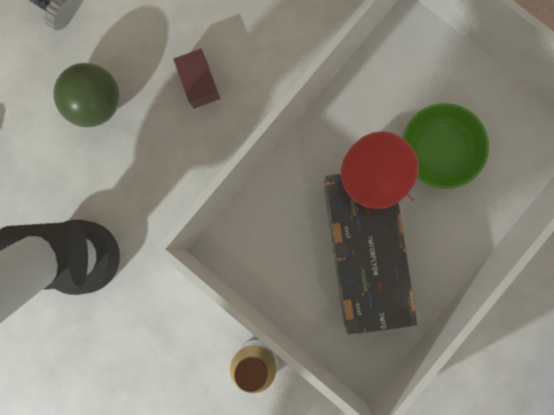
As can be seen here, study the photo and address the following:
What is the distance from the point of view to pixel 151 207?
2.454 ft

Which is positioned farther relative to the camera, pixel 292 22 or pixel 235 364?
pixel 292 22

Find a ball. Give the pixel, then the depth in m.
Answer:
(86, 94), 0.694 m

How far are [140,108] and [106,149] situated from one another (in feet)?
0.188

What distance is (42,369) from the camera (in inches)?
29.09

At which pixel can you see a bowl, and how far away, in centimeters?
(447, 144), 73.5 centimeters

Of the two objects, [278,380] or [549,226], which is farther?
[278,380]

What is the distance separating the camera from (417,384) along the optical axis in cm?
60.7

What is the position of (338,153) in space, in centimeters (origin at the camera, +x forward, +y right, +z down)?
(74.2, 6.6, -5.8)

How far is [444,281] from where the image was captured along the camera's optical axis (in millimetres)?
728

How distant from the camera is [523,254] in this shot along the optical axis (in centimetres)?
61.4

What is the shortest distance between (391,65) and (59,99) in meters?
0.348

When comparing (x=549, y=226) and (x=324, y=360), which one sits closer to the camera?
(x=549, y=226)

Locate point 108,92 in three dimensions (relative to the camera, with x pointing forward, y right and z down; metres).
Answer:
(0.706, -0.170, -0.117)

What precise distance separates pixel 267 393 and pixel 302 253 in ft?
0.494

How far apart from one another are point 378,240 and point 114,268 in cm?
27.4

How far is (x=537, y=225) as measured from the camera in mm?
643

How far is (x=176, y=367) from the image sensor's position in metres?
0.734

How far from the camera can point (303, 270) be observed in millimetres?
734
